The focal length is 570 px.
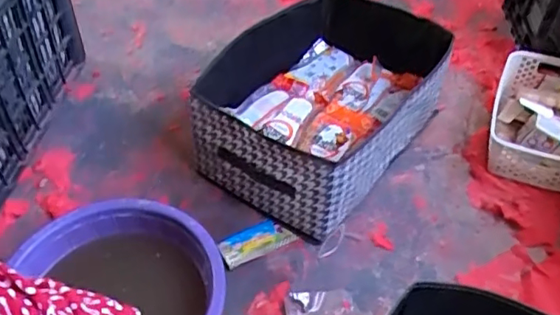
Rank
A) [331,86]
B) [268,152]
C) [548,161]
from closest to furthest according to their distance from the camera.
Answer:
[268,152], [548,161], [331,86]

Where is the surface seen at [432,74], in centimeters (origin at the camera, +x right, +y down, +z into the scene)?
(25.2, -13.7, 93.8)

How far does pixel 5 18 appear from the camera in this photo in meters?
1.022

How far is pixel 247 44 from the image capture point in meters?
0.961

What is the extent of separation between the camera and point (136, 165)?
1.127m

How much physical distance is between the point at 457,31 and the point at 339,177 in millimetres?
797

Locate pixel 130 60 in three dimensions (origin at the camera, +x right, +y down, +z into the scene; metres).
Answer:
(-0.343, -0.224, 1.333)

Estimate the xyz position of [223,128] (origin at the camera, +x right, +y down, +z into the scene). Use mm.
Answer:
(-89, -45, 906)

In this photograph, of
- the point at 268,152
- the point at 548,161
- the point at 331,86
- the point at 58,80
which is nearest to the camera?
the point at 268,152

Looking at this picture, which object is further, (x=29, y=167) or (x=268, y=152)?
(x=29, y=167)

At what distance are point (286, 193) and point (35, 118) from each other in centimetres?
55.2

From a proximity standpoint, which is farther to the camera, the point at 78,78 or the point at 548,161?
the point at 78,78

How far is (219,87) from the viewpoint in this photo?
1.022 m

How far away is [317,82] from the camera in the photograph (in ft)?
3.709

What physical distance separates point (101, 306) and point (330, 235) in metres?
0.680

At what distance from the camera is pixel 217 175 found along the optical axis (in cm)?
100.9

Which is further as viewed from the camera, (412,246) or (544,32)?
(544,32)

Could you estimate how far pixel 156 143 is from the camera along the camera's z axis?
3.671 feet

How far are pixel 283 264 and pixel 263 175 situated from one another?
146 mm

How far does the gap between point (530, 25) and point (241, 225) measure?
2.493ft

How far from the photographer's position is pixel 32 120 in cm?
112.3

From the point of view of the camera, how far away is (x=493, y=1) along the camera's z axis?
1418 mm

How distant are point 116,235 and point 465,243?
1.827 ft
